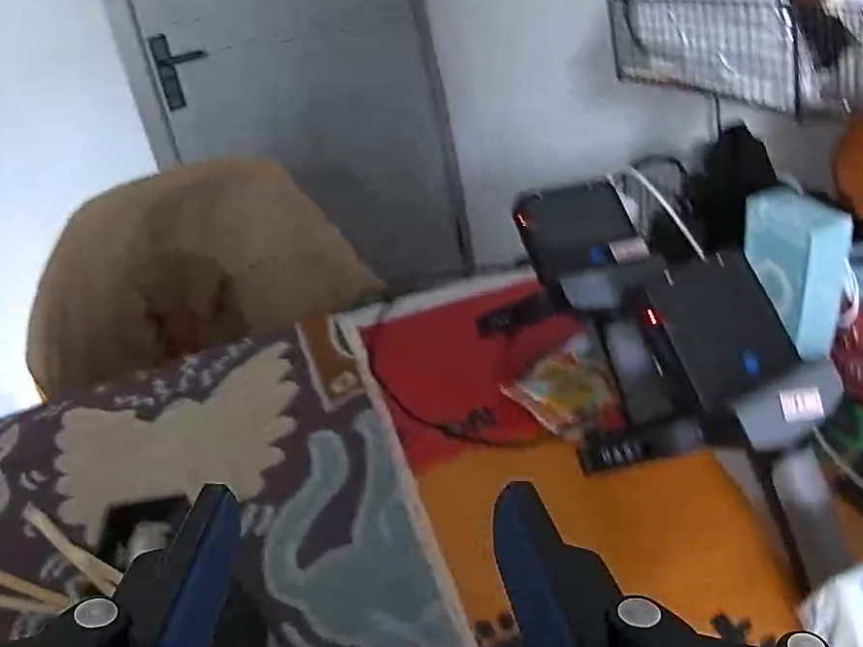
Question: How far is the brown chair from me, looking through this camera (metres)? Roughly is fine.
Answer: The z-distance from the camera to the brown chair is 0.76 metres.

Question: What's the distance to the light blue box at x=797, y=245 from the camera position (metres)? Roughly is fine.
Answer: From where the picture was taken, the light blue box at x=797, y=245 is about 0.30 metres away.

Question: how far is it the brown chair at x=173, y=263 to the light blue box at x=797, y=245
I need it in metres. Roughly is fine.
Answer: Taking depth into account, the brown chair at x=173, y=263 and the light blue box at x=797, y=245 are 0.70 metres apart.

